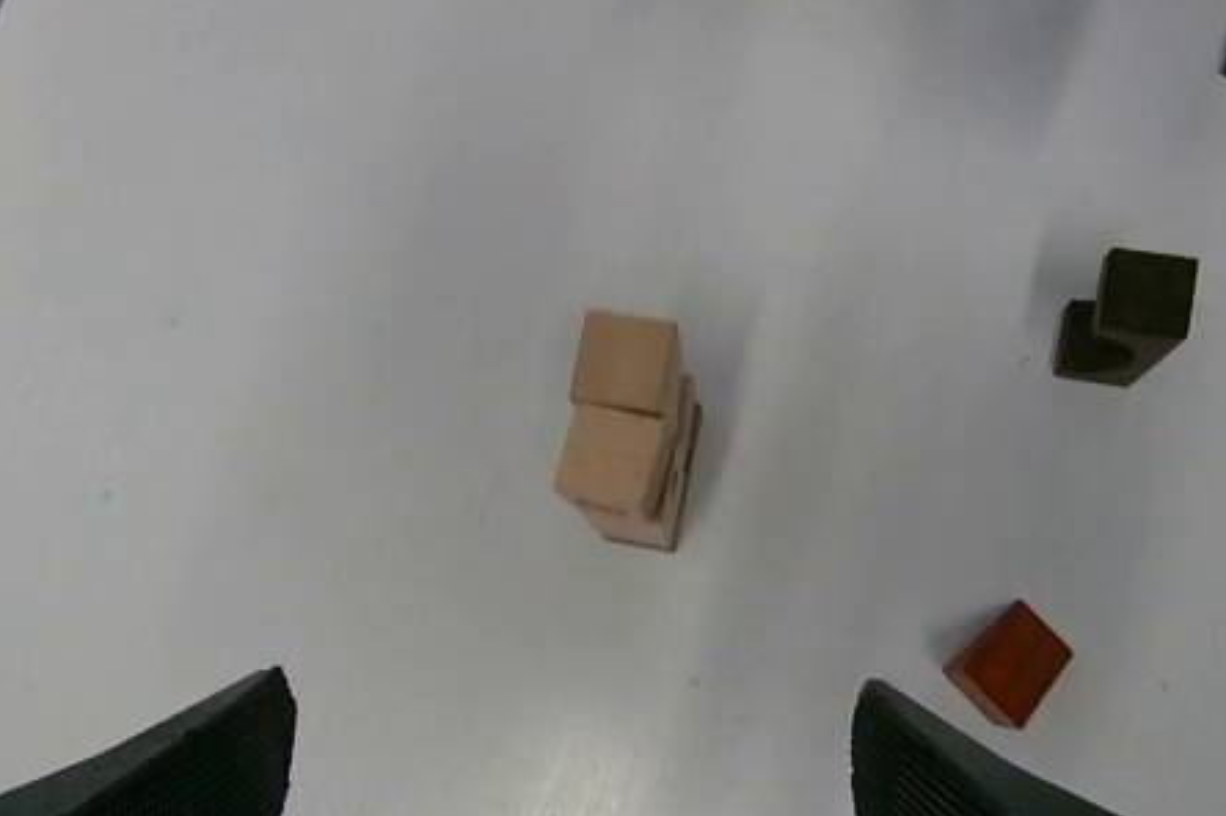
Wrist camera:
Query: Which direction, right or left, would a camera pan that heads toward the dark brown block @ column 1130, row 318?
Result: right
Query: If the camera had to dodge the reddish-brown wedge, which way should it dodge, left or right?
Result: left
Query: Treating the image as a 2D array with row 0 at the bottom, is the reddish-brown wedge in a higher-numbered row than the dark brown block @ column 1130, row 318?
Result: no
